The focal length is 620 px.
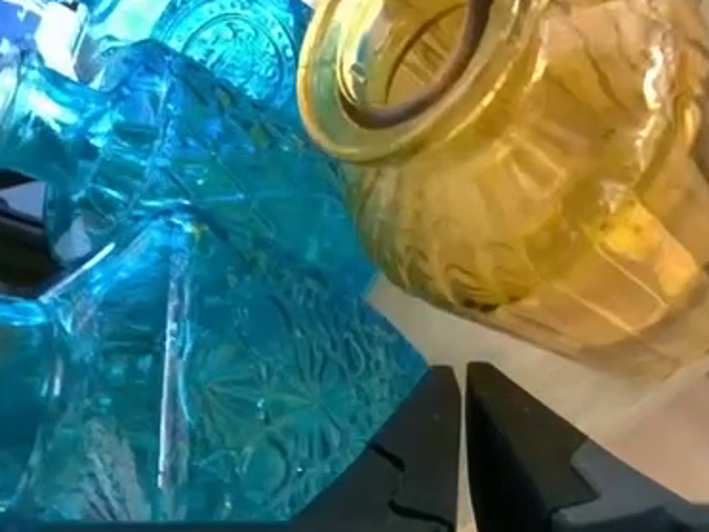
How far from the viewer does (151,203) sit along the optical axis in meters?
0.152

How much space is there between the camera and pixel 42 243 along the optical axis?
0.378 m

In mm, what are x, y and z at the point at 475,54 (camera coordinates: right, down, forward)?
(15, -26, 76)

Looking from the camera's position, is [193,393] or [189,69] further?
[189,69]

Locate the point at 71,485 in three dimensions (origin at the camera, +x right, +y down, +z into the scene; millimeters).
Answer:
(-46, 36, 103)

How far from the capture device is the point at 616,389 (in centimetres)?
14.2

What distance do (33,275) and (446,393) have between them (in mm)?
360

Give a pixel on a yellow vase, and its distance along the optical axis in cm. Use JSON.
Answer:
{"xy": [559, 153], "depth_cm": 7.9}

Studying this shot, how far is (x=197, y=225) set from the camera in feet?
0.395

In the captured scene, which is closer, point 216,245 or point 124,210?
point 216,245

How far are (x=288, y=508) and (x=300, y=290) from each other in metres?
0.044

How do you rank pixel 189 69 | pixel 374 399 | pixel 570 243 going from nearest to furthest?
pixel 570 243 < pixel 374 399 < pixel 189 69

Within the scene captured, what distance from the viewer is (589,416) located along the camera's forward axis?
0.475ft

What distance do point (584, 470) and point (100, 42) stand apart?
0.184 metres

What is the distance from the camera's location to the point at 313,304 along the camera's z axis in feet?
0.440

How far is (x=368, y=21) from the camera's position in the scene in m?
0.091

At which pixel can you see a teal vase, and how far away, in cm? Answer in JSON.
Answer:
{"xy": [218, 361], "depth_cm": 11.3}

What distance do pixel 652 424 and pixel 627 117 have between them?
0.760 ft

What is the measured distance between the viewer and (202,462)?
10.7 centimetres
